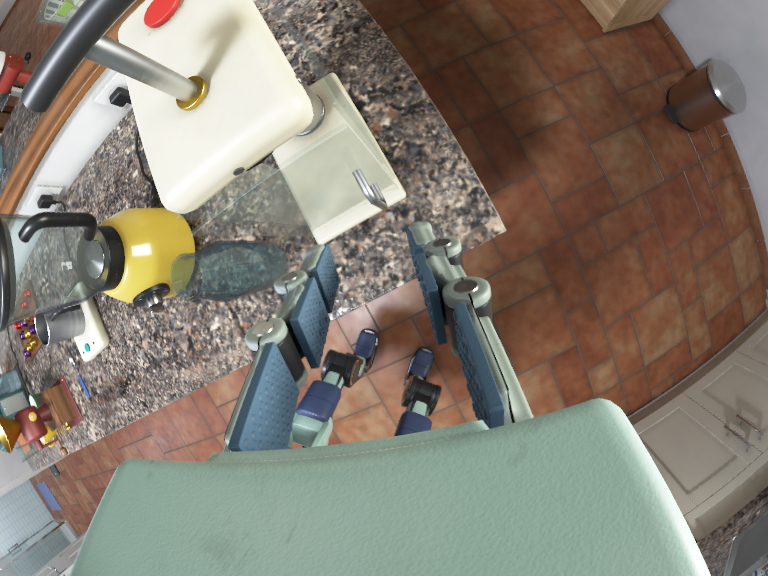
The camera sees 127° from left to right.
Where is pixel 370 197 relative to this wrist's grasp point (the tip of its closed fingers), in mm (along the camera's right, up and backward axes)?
(-6, 72, -130)

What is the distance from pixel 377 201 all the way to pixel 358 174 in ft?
0.100

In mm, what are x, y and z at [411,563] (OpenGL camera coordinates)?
(3, -31, -30)

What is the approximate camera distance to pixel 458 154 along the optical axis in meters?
0.470

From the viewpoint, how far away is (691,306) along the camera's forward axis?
1.214 meters

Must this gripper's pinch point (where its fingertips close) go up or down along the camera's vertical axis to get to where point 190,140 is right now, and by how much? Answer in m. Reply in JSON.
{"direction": "up", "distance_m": 0.083}

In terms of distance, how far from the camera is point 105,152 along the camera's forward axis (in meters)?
0.576

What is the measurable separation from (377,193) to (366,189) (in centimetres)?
8.0

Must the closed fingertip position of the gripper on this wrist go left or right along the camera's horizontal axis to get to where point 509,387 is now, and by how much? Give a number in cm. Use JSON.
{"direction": "right", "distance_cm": 3.7}

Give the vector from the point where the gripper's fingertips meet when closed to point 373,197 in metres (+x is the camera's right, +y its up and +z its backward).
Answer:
(-0.003, 0.072, -0.131)

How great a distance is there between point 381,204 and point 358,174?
4.5 cm

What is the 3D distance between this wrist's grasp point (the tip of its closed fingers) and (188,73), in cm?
18.1

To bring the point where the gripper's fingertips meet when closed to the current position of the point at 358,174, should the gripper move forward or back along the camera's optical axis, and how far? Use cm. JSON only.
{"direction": "forward", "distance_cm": 12.5}

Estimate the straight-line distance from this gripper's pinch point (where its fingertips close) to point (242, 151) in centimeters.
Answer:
10.5

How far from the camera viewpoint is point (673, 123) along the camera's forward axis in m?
1.080

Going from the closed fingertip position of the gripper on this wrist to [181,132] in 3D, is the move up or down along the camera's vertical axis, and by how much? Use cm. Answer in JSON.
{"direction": "up", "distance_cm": 9.0}

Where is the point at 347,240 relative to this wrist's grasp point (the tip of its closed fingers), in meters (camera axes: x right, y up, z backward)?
(-0.048, 0.063, -0.343)

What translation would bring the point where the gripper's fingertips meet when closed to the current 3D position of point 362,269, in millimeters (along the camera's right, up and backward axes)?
(-26, 19, -345)

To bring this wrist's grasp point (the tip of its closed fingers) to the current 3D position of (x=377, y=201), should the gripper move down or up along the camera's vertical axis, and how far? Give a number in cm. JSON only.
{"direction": "up", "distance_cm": 7.0}

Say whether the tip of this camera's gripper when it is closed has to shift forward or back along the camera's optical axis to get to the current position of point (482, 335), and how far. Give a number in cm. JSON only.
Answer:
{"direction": "back", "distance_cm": 8.0}
